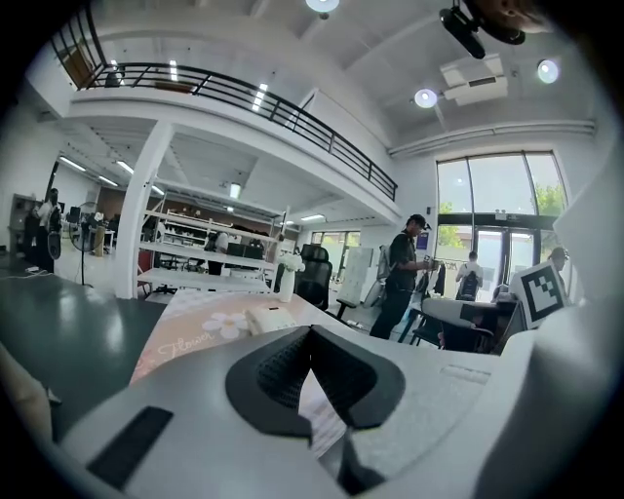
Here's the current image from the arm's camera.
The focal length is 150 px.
Prompt: Please determine how far apart point (x=321, y=282) and the telephone at (x=271, y=317) are. Report lengths in feet. Leave out the unit.
Response: 3.8

Prompt: Please determine how far apart point (x=420, y=162) and point (x=345, y=189) are. Report lengths in feet. Leave out the unit.
Response: 9.9

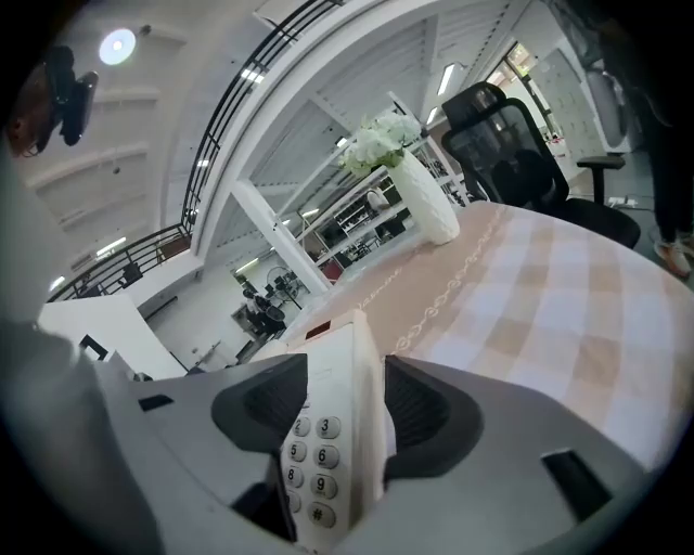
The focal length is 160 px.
Prompt: Please determine how far apart point (x=275, y=206) and point (x=239, y=234) are. Report lengths in feet. Leave out the unit.
Response: 4.3

Prompt: Please determine how far apart point (x=228, y=145) and point (x=299, y=345) are. Report lengths in feet. Leave out the unit.
Response: 8.3

